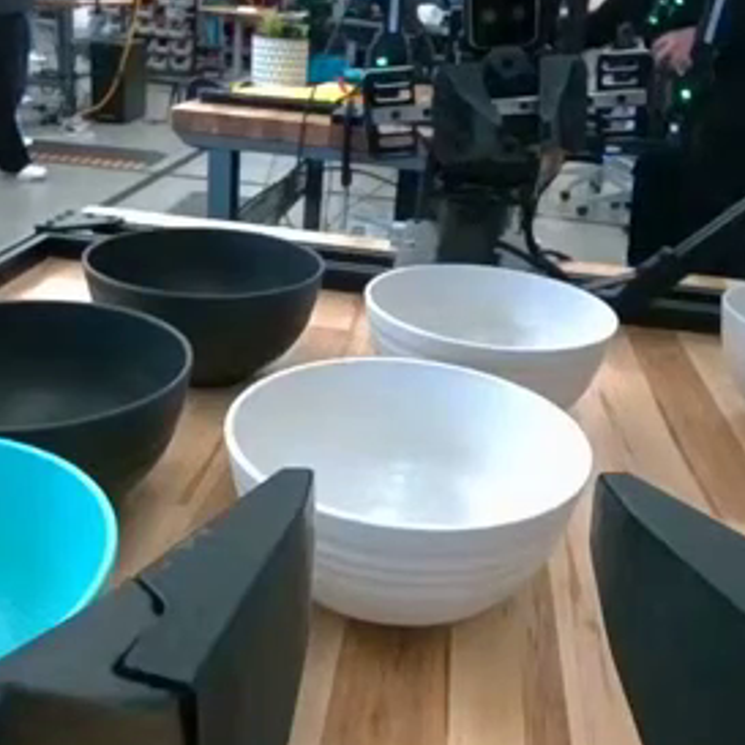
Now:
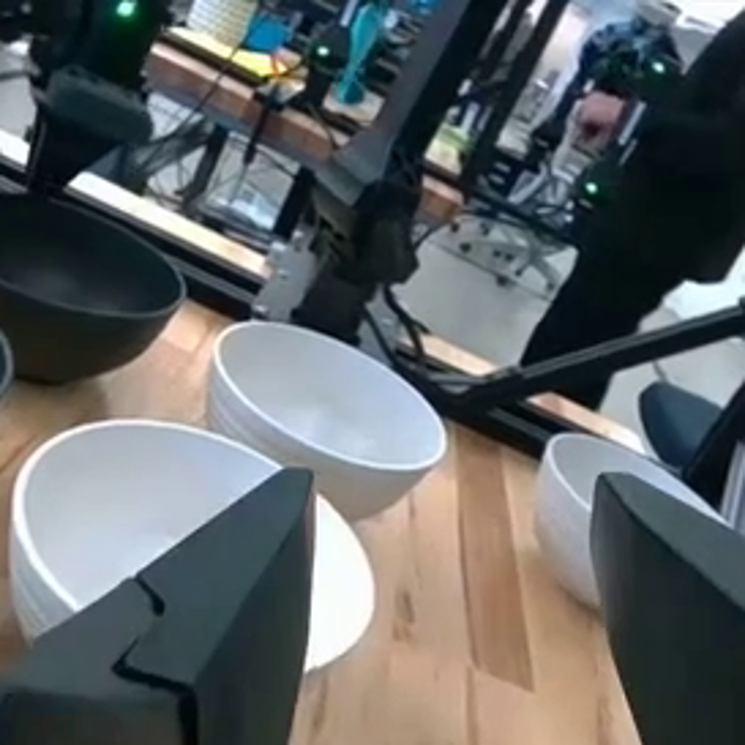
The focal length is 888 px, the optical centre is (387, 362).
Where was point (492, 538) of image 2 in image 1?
[696, 409]
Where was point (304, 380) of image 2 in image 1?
[459, 310]
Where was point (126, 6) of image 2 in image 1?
moved
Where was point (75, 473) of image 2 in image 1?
[276, 412]
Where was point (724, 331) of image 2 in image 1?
out of view
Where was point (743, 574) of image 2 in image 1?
on the gripper
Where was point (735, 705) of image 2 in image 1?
on the gripper
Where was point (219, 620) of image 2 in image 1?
on the gripper
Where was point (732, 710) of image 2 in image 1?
on the gripper
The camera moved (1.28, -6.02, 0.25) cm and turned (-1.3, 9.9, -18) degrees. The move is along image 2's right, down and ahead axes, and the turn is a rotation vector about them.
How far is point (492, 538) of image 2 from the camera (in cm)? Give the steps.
In image 1: (696, 409)
Lens distortion: small
With the camera's turn undone = (696, 409) rotated by (1.3, -9.9, 18) degrees = (509, 453)
Shift in y = 453 - 538 = -85 px
Pixels from centre = 453 - 362 = 91 px
Depth = (focal length * move down - pixels from centre * move ahead) / shift = (888 * (-6.02) - 91 * 0.25) / (-85) = (-5345.76 - 22.75) / (-85) = -5368.51 / (-85) = 63.2 cm
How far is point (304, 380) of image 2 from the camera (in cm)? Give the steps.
In image 1: (459, 310)
Lens distortion: small
With the camera's turn undone = (459, 310) rotated by (1.3, -9.9, 18) degrees = (323, 291)
Shift in y = 291 - 380 = -89 px
Pixels from centre = 291 - 362 = -71 px
Depth = (focal length * move down - pixels from centre * move ahead) / shift = (888 * (-6.02) - (-71) * 0.25) / (-89) = (-5345.76 - (-17.75)) / (-89) = -5328.01 / (-89) = 59.9 cm
